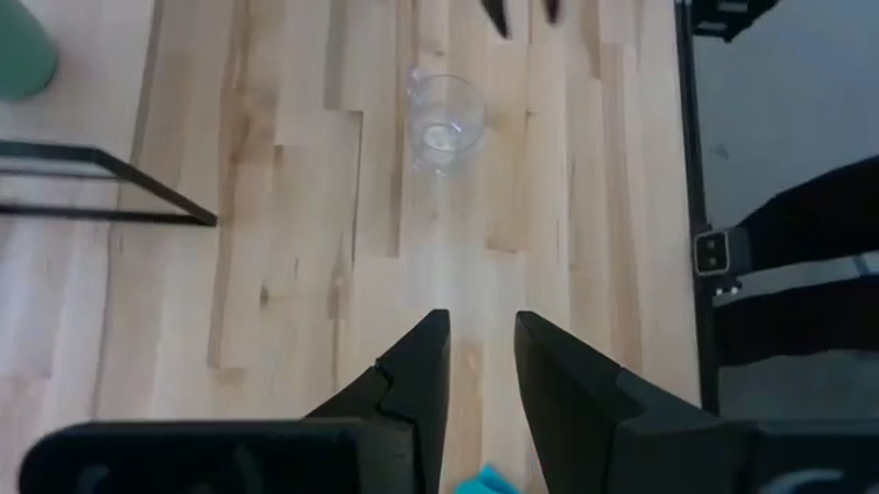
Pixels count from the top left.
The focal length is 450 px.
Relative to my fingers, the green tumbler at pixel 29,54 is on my left.
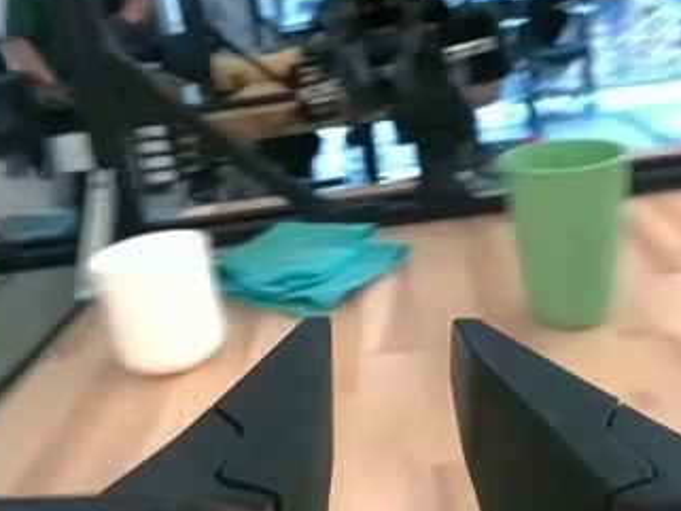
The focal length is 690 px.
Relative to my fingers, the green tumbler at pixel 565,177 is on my right.
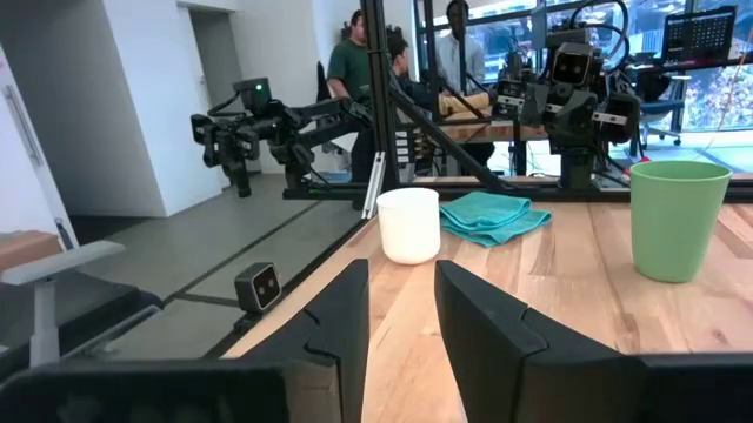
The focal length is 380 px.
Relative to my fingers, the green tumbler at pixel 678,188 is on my right.
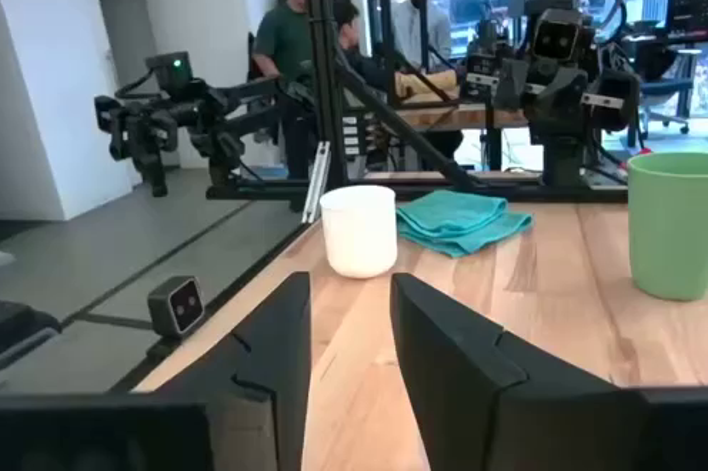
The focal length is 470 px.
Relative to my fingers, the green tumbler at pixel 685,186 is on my right.
